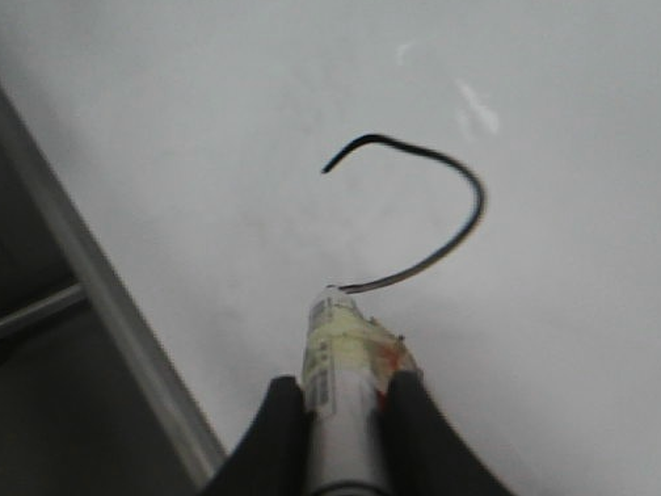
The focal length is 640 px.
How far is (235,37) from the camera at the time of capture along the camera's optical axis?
250mm

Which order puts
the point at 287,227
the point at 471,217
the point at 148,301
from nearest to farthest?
1. the point at 471,217
2. the point at 287,227
3. the point at 148,301

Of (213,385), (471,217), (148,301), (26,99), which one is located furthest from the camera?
(26,99)

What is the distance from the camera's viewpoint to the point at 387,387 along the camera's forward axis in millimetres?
110

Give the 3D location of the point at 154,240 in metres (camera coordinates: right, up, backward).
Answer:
(-0.075, 0.003, -0.275)

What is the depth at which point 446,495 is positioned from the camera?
0.075m

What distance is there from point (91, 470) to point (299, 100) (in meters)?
1.077

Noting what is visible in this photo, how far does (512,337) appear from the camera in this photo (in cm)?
17.7

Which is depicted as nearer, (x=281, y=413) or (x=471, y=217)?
(x=281, y=413)

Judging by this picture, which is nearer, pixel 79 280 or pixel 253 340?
pixel 253 340

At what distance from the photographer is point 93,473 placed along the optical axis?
3.690ft

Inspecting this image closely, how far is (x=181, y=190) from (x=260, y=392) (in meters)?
0.089

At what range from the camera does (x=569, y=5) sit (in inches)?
6.80

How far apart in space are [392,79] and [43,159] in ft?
0.691

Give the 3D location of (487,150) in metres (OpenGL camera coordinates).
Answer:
(0.045, 0.028, -0.185)

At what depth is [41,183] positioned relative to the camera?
331 millimetres

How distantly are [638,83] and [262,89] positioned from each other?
0.131m

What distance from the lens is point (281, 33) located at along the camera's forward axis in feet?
0.774

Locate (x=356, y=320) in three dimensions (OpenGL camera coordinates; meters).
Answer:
(0.006, -0.017, -0.149)

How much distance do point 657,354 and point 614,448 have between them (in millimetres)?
26

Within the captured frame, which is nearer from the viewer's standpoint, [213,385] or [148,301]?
[213,385]

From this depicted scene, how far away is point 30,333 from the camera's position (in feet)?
4.170

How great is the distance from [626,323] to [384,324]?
0.235 ft
